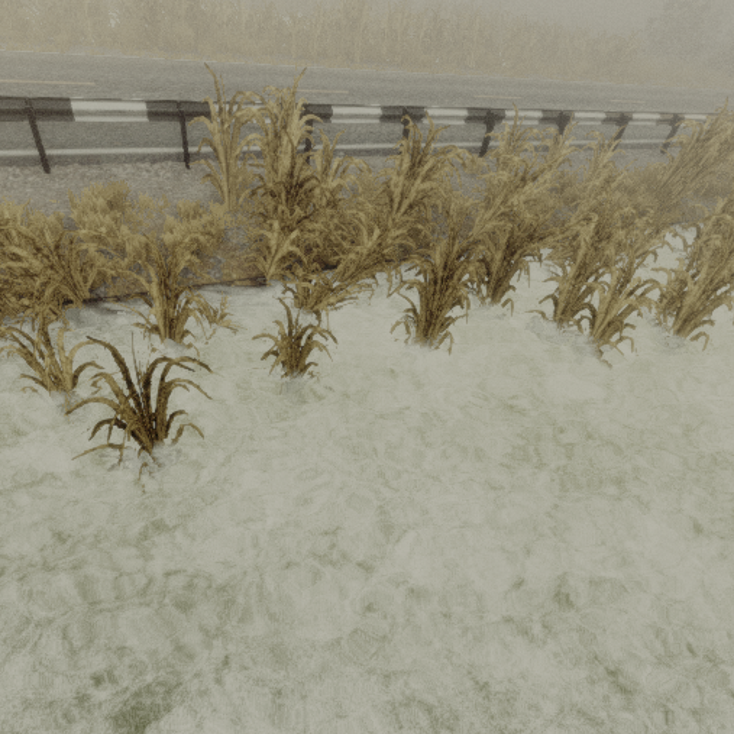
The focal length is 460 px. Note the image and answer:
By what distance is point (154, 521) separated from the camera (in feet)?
12.7

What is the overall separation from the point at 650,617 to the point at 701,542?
1.12 m

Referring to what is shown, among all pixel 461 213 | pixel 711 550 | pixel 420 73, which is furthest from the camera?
pixel 420 73

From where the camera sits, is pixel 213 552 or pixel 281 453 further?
pixel 281 453

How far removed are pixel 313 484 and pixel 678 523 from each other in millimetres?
3586

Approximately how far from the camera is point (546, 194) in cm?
778

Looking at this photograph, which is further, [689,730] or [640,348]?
[640,348]

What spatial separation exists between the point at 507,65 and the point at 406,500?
22.3 m

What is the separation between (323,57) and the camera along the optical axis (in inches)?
662

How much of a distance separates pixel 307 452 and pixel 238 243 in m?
2.98

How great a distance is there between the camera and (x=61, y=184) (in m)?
6.45

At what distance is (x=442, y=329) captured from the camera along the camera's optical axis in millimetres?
5420

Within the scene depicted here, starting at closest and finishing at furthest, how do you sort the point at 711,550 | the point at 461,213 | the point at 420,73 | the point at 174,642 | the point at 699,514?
1. the point at 174,642
2. the point at 711,550
3. the point at 699,514
4. the point at 461,213
5. the point at 420,73

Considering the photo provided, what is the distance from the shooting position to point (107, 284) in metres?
5.11

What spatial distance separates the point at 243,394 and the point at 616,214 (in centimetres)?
559

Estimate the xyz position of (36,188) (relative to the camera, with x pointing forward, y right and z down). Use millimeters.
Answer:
(6260, -4587, -2475)

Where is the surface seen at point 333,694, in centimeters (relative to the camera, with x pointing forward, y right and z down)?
(319, -23, 222)

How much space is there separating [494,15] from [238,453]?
29251 millimetres

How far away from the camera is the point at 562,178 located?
847cm

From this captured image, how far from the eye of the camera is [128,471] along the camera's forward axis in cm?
419

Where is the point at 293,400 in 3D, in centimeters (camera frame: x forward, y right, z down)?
(497, -80, 36)

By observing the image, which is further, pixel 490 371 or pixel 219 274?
pixel 490 371

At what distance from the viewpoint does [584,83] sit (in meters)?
18.9
